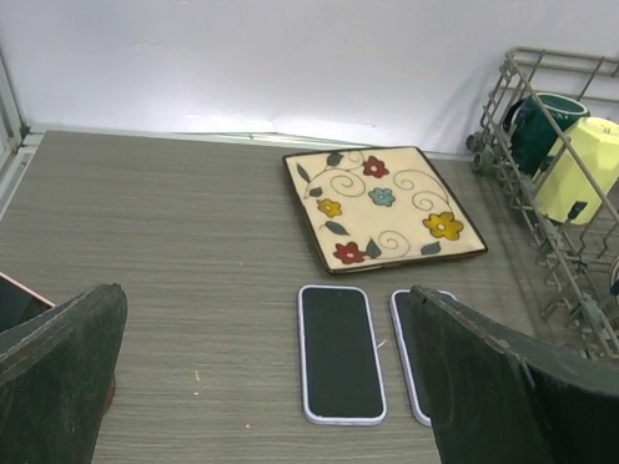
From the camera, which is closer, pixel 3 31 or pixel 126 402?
pixel 126 402

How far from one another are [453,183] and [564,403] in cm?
66.6

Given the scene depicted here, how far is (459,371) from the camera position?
0.114 metres

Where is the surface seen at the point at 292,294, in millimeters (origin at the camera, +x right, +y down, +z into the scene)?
(-19, 68, 533)

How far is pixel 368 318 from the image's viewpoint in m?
0.515

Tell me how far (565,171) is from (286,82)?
379 millimetres

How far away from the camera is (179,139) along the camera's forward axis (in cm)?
69.2

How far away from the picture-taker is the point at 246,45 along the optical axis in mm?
658

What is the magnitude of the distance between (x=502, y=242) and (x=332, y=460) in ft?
1.212

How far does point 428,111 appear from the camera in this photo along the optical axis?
29.70 inches

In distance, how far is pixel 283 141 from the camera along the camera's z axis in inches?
29.54

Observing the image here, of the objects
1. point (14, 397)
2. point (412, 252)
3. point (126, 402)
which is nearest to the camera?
point (14, 397)

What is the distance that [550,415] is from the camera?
0.079 metres

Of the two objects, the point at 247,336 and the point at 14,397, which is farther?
the point at 247,336

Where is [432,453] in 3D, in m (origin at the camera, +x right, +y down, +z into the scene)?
(0.108, 0.196, 0.437)

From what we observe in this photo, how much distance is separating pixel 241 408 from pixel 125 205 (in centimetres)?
29.5

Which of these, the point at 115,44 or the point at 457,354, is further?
the point at 115,44

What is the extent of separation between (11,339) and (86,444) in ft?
0.125

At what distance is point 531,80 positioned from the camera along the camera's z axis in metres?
0.731

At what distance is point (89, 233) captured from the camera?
1.793 ft

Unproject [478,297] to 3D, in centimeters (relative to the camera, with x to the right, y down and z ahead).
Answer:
(19.3, 7.5, 57.3)

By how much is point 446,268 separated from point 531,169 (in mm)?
184

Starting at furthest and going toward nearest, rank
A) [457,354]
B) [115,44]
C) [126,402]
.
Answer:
[115,44], [126,402], [457,354]
